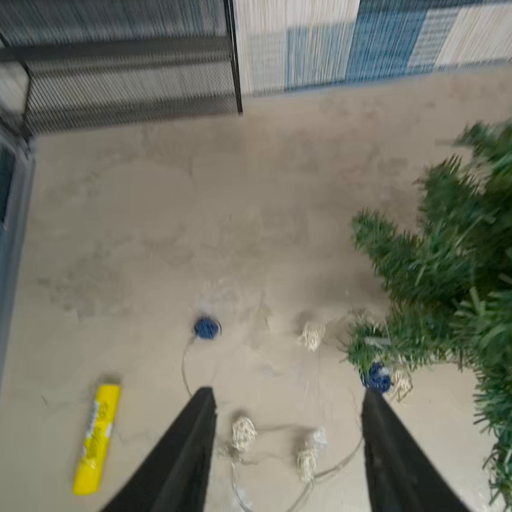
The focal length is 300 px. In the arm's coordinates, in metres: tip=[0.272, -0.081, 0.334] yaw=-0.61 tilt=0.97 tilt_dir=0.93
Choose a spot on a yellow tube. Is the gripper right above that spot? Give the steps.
Yellow tube: pixel (87, 479)
Where the gripper would land: (276, 407)
Error right in the picture: about -0.200 m
Error up in the picture: about -0.063 m
Picture right, in the arm's axes = (cos(yaw), sin(yaw)) = (cos(-0.61), sin(-0.61)) = (0.820, -0.573)
Picture up, in the arm's axes = (-sin(yaw), cos(yaw)) = (0.573, 0.820)
Move = error right * picture right + error up * picture up = -0.200 * (0.820, -0.573) + (-0.063) * (0.573, 0.820) = (-0.200, 0.063) m
New position = tip + move = (0.272, -0.081) + (-0.200, 0.063) = (0.072, -0.018) m
Distance to move = sqrt((-0.200)^2 + 0.063^2) = 0.210 m
Lined up (within 0.02 m)? 0.210 >= 0.02, so no
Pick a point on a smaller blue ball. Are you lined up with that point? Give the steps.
Smaller blue ball: pixel (205, 325)
Where the gripper would land: (276, 407)
Error right in the picture: about -0.096 m
Error up in the picture: about 0.090 m
Picture right, in the arm's axes = (cos(yaw), sin(yaw)) = (cos(-0.61), sin(-0.61)) = (0.820, -0.573)
Picture up, in the arm's axes = (-sin(yaw), cos(yaw)) = (0.573, 0.820)
Move = error right * picture right + error up * picture up = -0.096 * (0.820, -0.573) + 0.090 * (0.573, 0.820) = (-0.027, 0.129) m
New position = tip + move = (0.272, -0.081) + (-0.027, 0.129) = (0.245, 0.048) m
Distance to move = sqrt((-0.027)^2 + 0.129^2) = 0.132 m
Lined up (within 0.02 m)? 0.132 >= 0.02, so no
